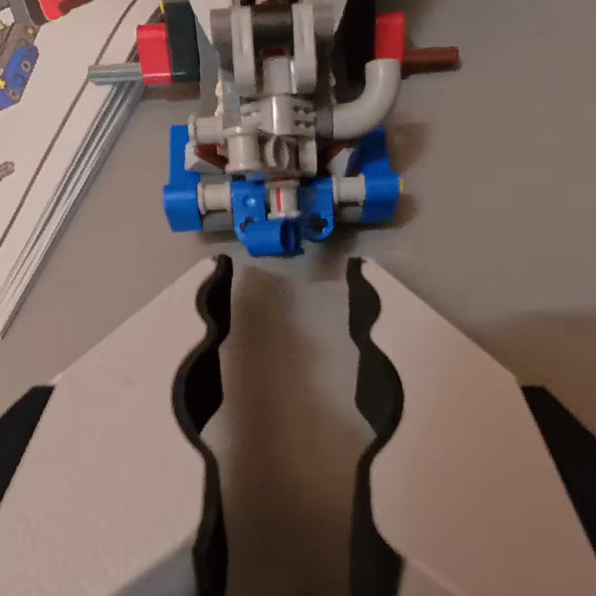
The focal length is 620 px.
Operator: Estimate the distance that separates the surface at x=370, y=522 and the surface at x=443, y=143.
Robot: 128 mm
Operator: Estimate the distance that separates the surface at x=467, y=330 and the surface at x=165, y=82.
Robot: 107 mm
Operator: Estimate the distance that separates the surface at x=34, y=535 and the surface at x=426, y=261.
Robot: 119 mm
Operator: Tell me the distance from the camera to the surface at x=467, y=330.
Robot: 156 mm
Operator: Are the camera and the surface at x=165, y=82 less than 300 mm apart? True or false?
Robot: true
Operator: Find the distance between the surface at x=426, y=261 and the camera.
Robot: 163 mm
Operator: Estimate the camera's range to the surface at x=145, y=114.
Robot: 188 mm
